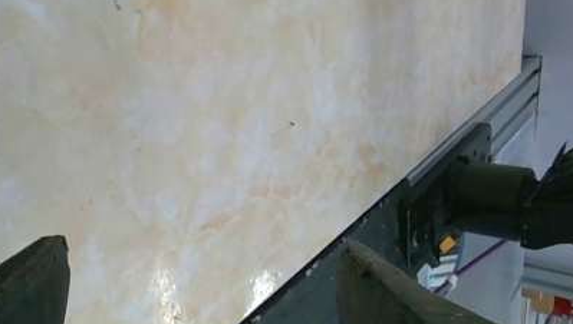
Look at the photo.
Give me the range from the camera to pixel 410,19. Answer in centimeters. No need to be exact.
46 cm

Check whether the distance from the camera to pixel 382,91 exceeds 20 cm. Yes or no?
Yes

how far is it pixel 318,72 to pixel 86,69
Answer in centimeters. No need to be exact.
17 cm

